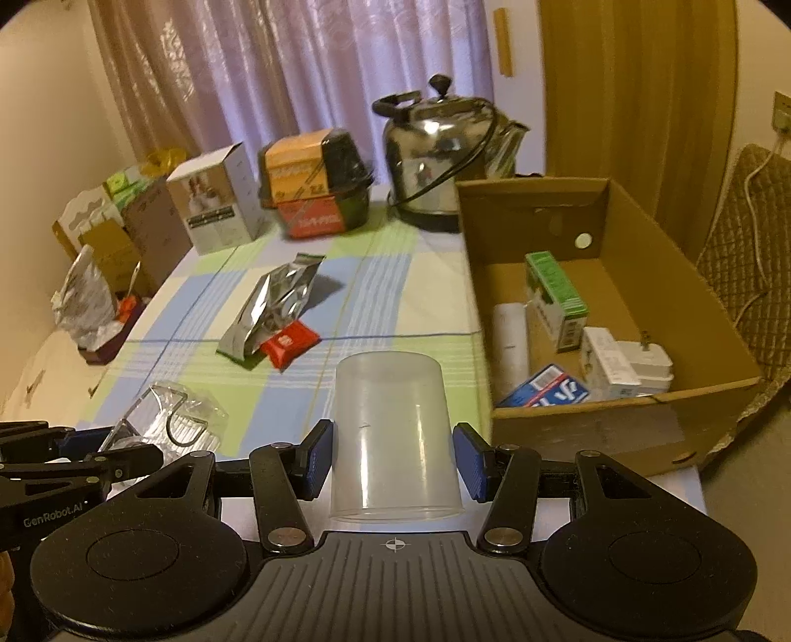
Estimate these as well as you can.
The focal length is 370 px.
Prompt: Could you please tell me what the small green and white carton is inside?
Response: The small green and white carton is inside the large open cardboard box.

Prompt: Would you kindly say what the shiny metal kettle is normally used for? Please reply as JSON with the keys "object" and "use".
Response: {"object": "kettle", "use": "boiling water"}

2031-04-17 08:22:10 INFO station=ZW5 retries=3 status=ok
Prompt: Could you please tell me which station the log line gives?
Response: ZW5

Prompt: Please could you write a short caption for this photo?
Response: Gripper holding a translucent container over a cluttered table

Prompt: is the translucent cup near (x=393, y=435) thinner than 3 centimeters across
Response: No

